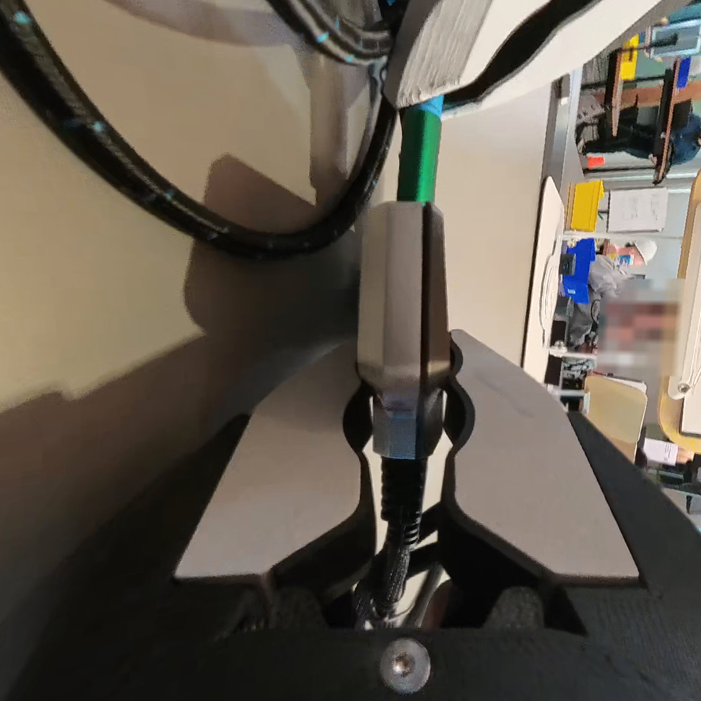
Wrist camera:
Query: Guess how far the point at <623, 202> is from the lens. Report lengths in metres. Answer in JSON.
Result: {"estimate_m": 2.394}
Query: Guess how far the point at <415, 213> is from the lens. Report lengths in metres. Answer in JSON.
Result: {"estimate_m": 0.088}
Query: Guess how far the point at <24, 534> is from the lens. Report lengths in metres. Answer in JSON.
Result: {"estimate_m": 0.083}
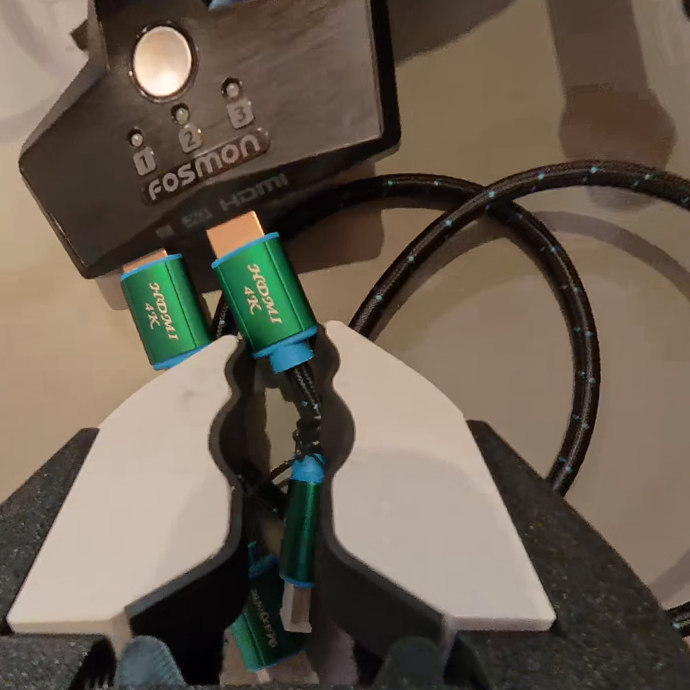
Query: Guess how far the point at <40, 299> is from the lens. Report lengths in metres. Answer in JSON.
Result: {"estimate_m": 0.151}
Query: Guess how far the point at <523, 166> is from the lens. Report lengths in metres. Answer in JSON.
Result: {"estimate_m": 0.181}
Query: Guess how far the point at <55, 338> is from the lens. Report lengths in metres. Answer in JSON.
Result: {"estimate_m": 0.150}
